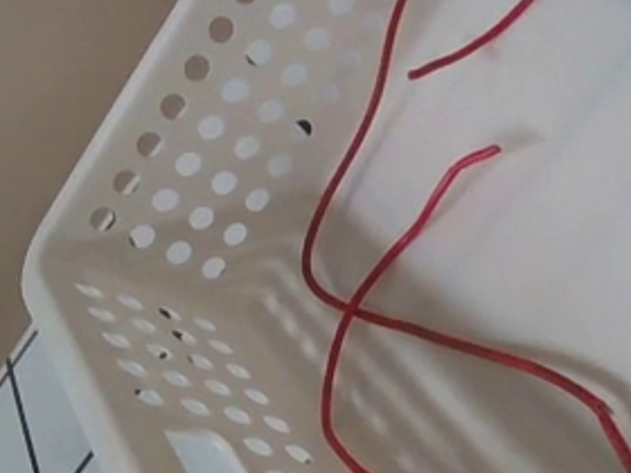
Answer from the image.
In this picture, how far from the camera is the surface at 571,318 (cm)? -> About 23.3 centimetres.
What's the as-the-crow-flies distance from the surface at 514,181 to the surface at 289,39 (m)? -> About 0.093 metres, straight-line.
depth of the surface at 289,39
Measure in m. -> Maybe 0.304 metres.
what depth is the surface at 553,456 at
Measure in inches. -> Close to 8.7 inches.
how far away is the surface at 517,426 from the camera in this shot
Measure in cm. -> Depth: 23.3 centimetres.
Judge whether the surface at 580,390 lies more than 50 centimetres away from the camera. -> No
